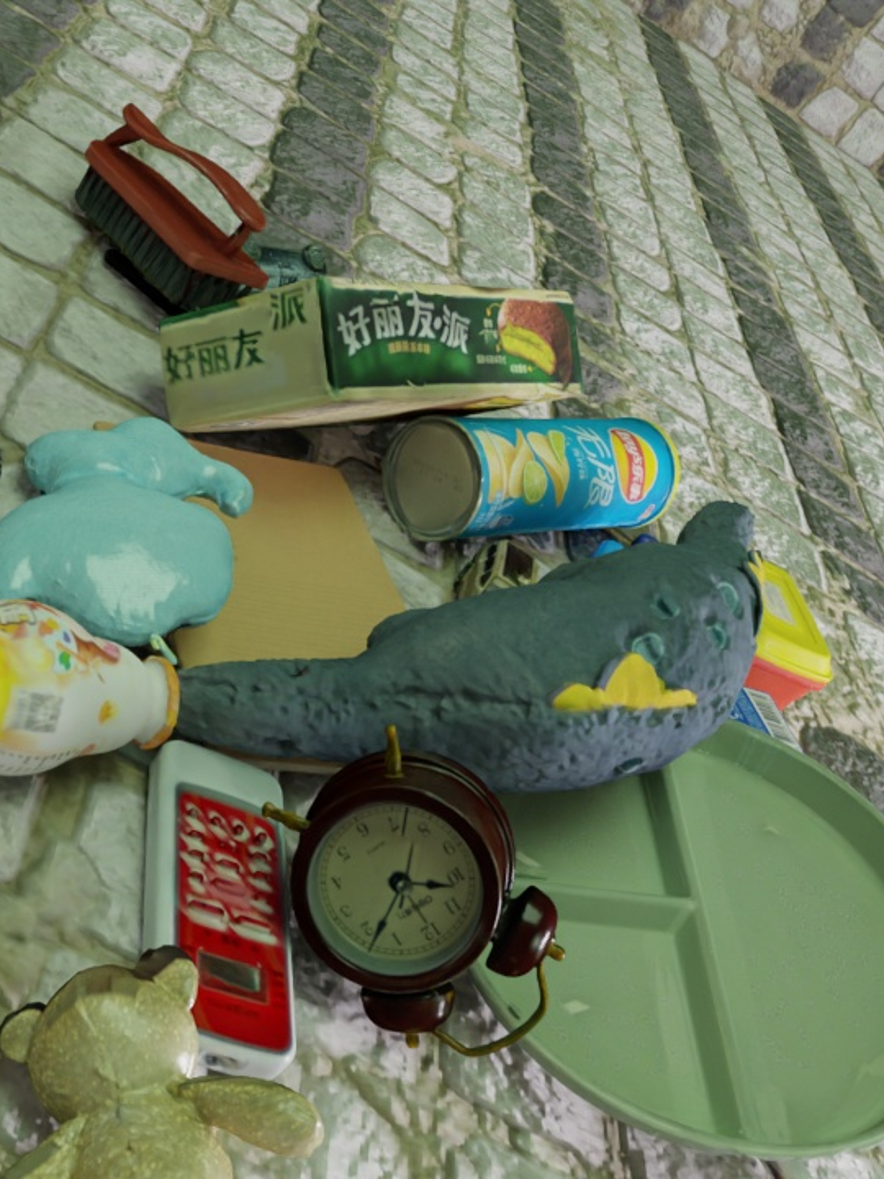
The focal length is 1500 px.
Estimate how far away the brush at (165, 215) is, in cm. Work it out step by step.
Edge pixels: (106, 136), (246, 293)
Real span across the line of sight ≈ 12.1 cm
Span in pixels = √((246 - 106)² + (293 - 136)²) = 210 px
Depth = focal length × real span / span in pixels = 1500 × 12.1 / 210 = 86.4 cm
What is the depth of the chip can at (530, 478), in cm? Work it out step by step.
Edge pixels: (383, 478), (677, 478)
Real span across the line of sight ≈ 17.4 cm
Span in pixels = 677 - 383 = 294 px
Depth = focal length × real span / span in pixels = 1500 × 17.4 / 294 = 88.8 cm
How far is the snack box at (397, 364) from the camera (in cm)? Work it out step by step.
Edge pixels: (161, 364), (574, 327)
Real span across the line of sight ≈ 22.6 cm
Span in pixels = √((574 - 161)² + (364 - 327)²) = 415 px
Depth = focal length × real span / span in pixels = 1500 × 22.6 / 415 = 81.7 cm
